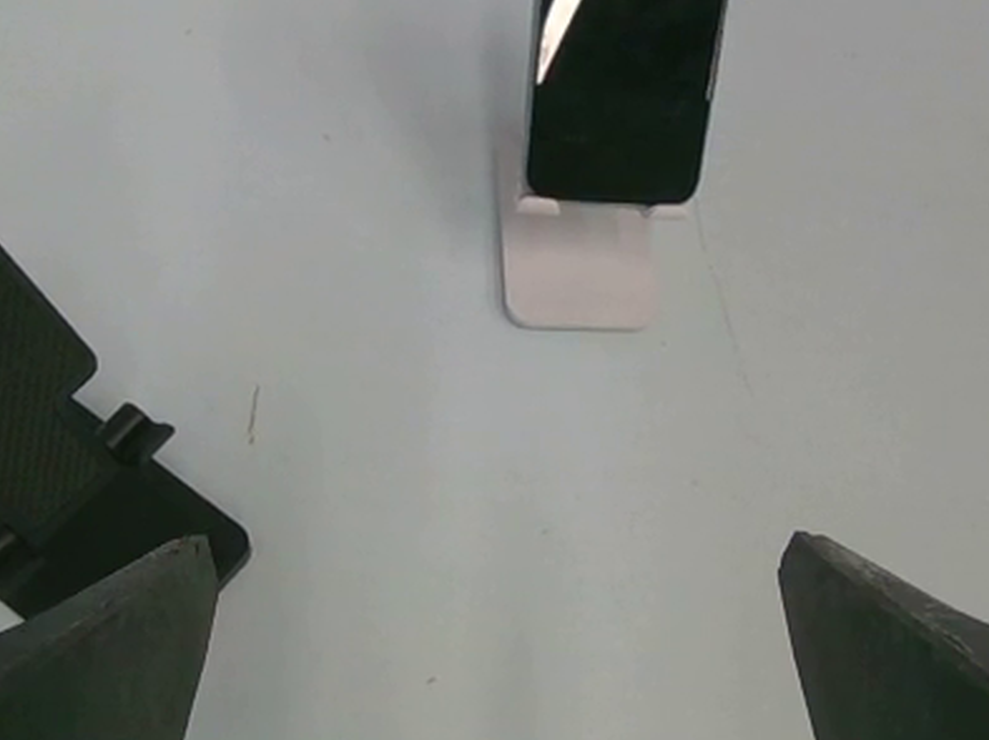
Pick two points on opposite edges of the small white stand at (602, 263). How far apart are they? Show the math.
True span: about 7.3 cm
Edge pixels: (502, 230), (657, 281)
Span in pixels = sqrt((657 - 502)^2 + (281 - 230)^2) = 163 px
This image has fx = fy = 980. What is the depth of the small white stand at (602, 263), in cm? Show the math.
Depth = focal length * true span / span in pixels = 980 * 7.3 / 163 = 43.9 cm
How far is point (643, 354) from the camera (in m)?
0.422
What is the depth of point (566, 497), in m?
0.388
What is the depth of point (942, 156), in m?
0.499
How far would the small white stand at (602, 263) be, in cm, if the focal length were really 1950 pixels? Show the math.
Depth = focal length * true span / span in pixels = 1950 * 7.3 / 163 = 87.3 cm
